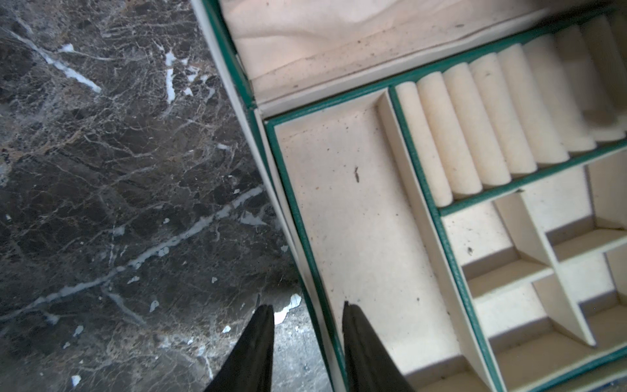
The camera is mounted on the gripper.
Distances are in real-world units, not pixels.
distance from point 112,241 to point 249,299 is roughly 108 millimetres
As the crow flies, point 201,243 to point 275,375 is 104 millimetres.
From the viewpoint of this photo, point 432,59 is 112 millimetres away.
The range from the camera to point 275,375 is 156 millimetres.
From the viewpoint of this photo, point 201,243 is 162 millimetres away.
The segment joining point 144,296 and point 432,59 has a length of 231 millimetres.
